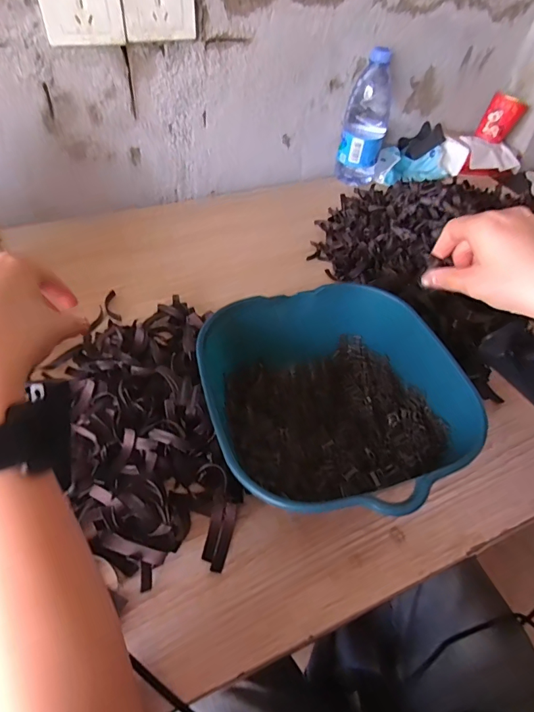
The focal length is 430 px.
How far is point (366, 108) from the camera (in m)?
0.665
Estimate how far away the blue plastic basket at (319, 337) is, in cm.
38.6
